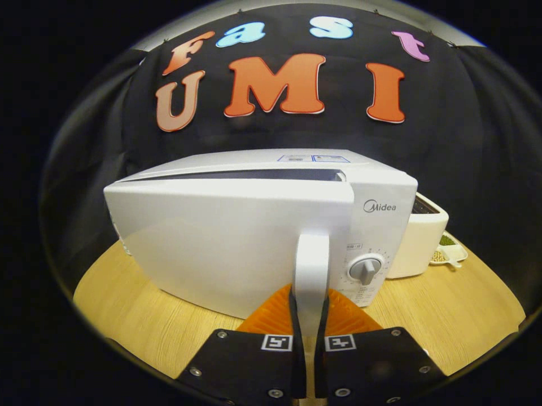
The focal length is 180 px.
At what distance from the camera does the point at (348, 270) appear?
0.181 meters
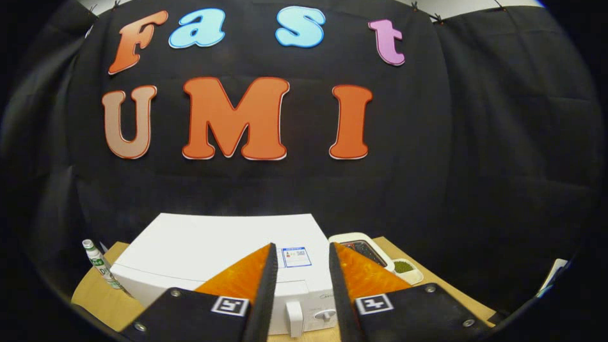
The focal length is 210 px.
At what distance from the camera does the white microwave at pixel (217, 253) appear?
0.311 meters
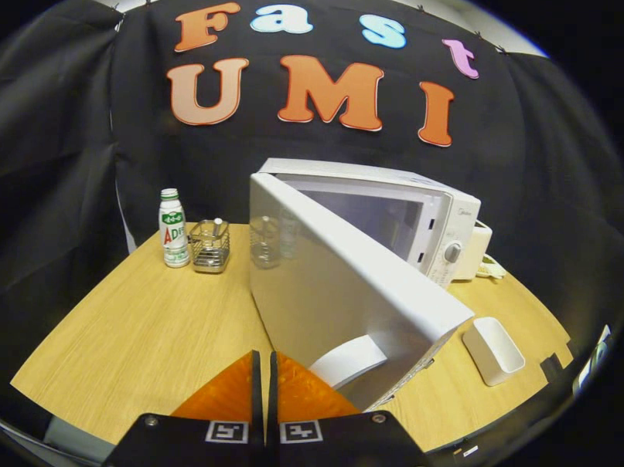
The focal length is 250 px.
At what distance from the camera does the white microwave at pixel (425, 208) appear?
0.432 meters
